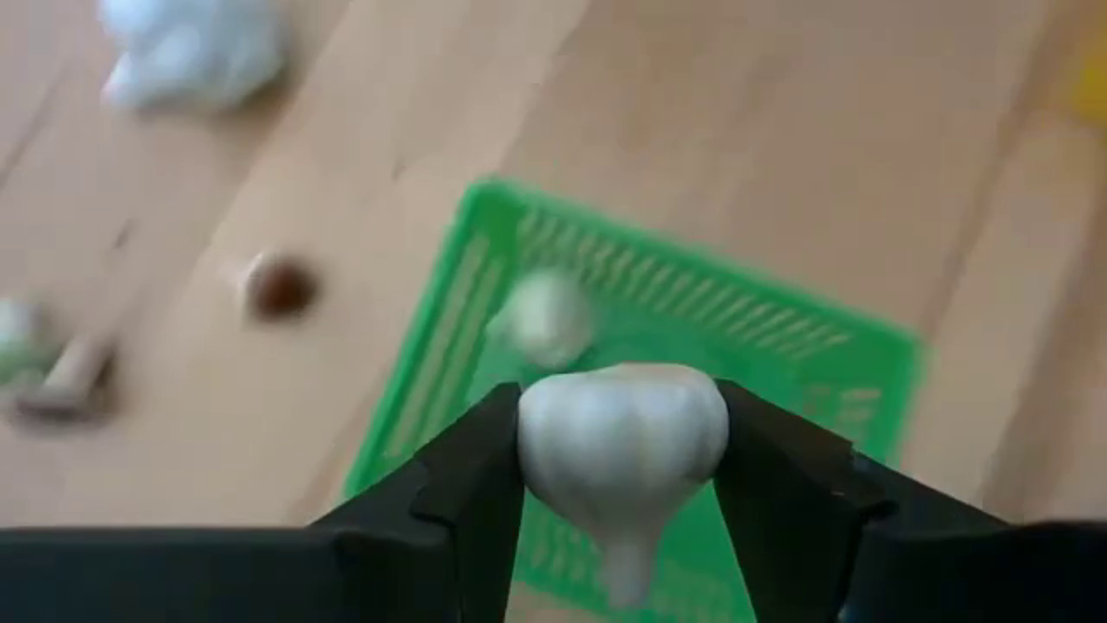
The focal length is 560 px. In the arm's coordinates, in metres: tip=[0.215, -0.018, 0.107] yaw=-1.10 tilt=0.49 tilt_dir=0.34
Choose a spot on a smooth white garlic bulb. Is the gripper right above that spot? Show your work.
Smooth white garlic bulb: pixel (621, 436)
Going straight down, the gripper lands at: (609, 414)
Offset right in the picture ≈ -0.001 m
Offset up in the picture ≈ -0.003 m
Picture right, in the arm's axes = (cos(yaw), sin(yaw)) = (cos(-1.10), sin(-1.10)) = (0.454, -0.891)
Picture up, in the arm's axes = (-sin(yaw), cos(yaw)) = (0.891, 0.454)
Move = offset right × picture right + offset up × picture up = -0.001 × (0.454, -0.891) + (-0.003) × (0.891, 0.454) = (-0.003, 0.000) m
New position = tip + move = (0.215, -0.018) + (-0.003, 0.000) = (0.212, -0.018) m
Length of the move = √((-0.003)² + 0.000²) = 0.003 m
Lined up (within 0.02 m)? 0.003 < 0.02, so yes
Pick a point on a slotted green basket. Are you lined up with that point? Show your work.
Slotted green basket: pixel (761, 372)
Going straight down, the gripper lands at: (609, 414)
Offset right in the picture ≈ 0.079 m
Offset up in the picture ≈ 0.012 m
Picture right, in the arm's axes = (cos(yaw), sin(yaw)) = (cos(-1.10), sin(-1.10)) = (0.454, -0.891)
Picture up, in the arm's axes = (-sin(yaw), cos(yaw)) = (0.891, 0.454)
Move = offset right × picture right + offset up × picture up = 0.079 × (0.454, -0.891) + 0.012 × (0.891, 0.454) = (0.047, -0.065) m
New position = tip + move = (0.215, -0.018) + (0.047, -0.065) = (0.262, -0.083) m
Length of the move = √(0.047² + (-0.065)²) = 0.080 m
Lined up (within 0.02 m)? 0.080 ≥ 0.02, so no
